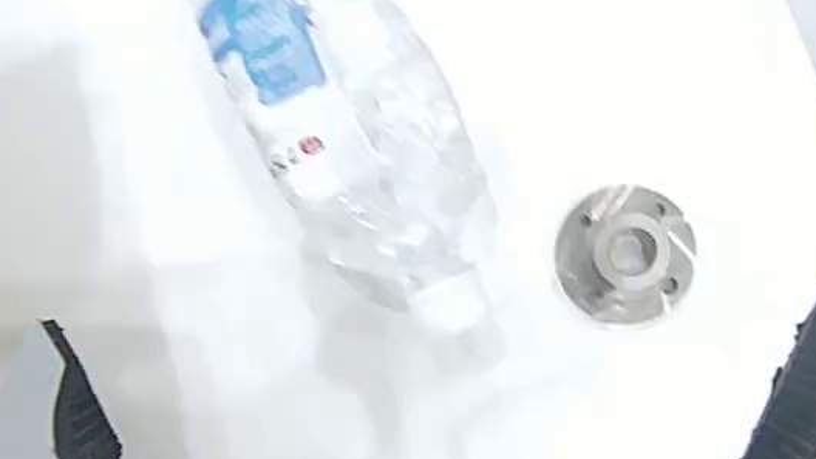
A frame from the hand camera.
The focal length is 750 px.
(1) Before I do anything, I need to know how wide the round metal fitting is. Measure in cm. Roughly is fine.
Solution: Approximately 6 centimeters
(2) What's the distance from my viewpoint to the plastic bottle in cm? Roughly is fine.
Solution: Approximately 27 centimeters
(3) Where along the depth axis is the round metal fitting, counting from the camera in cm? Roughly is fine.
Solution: Approximately 31 centimeters
